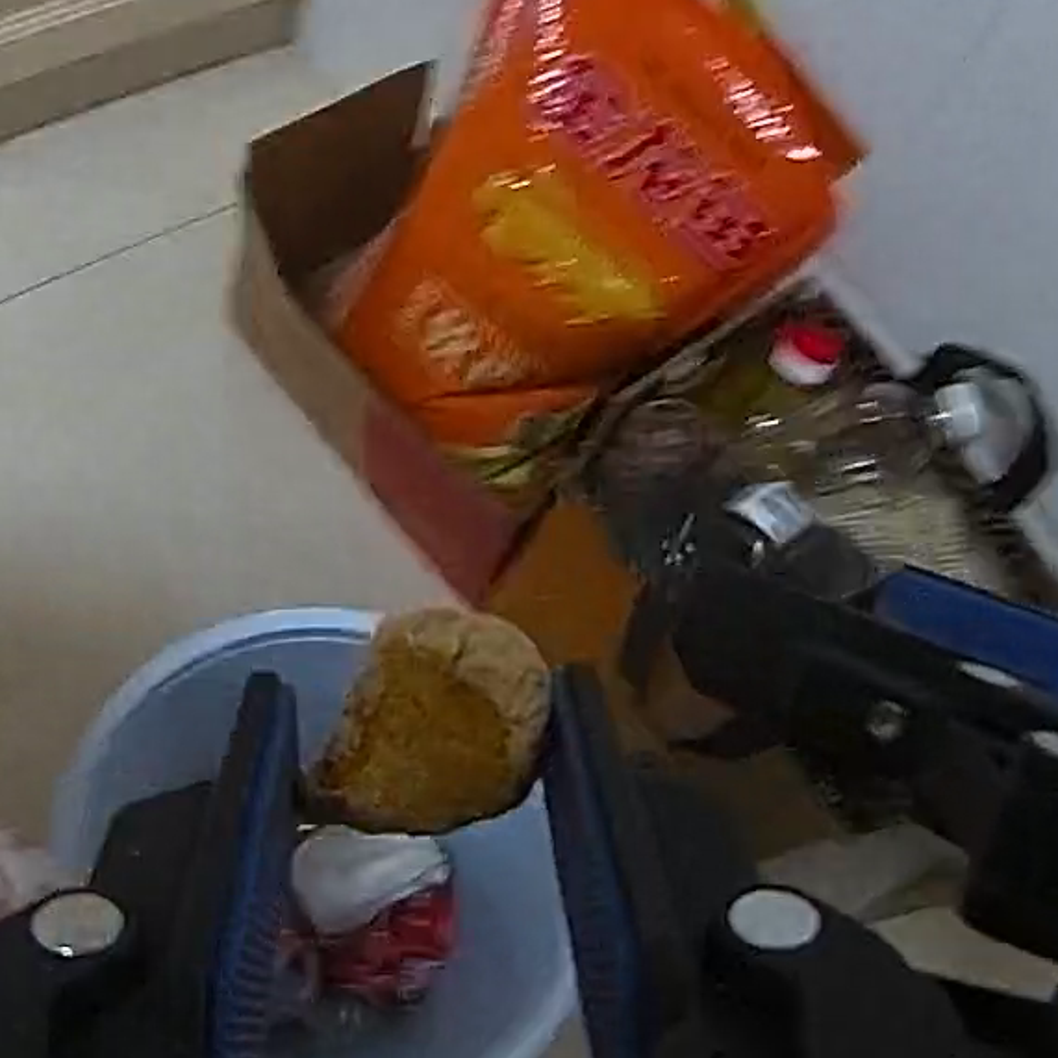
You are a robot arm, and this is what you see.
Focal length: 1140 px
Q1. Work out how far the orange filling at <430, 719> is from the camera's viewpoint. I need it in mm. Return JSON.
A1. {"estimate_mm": 117}

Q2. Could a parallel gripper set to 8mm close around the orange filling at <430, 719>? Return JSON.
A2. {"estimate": false}

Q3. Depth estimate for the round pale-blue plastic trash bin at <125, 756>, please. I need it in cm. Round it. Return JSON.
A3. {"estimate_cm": 50}

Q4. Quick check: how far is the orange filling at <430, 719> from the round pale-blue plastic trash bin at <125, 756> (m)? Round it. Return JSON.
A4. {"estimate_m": 0.43}

